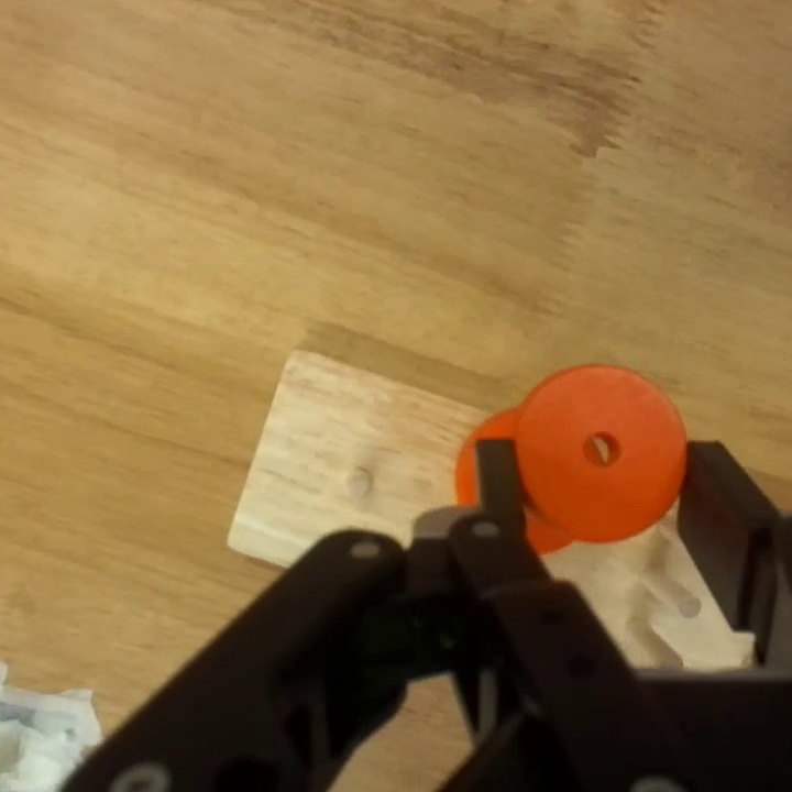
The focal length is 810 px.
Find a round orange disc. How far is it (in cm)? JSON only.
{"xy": [603, 438], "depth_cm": 16.6}
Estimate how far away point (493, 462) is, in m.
0.152
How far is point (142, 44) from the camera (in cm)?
20.9
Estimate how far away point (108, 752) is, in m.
0.082
